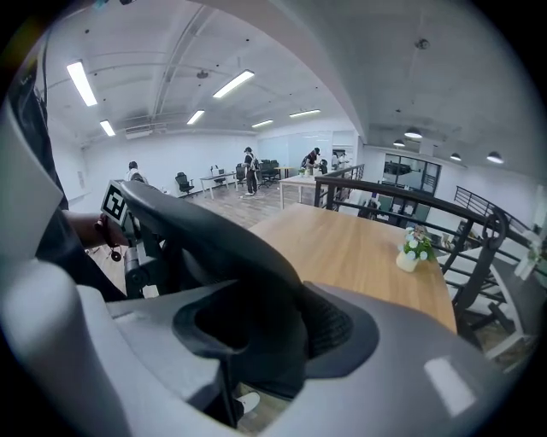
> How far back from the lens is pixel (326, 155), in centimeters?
~502.2 cm
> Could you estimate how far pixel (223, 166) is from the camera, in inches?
~232.9 in
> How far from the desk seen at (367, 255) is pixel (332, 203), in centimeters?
~79.9 cm
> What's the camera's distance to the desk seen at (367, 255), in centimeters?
~58.0 cm
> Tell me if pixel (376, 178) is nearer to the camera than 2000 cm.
yes
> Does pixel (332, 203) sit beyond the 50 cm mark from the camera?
yes
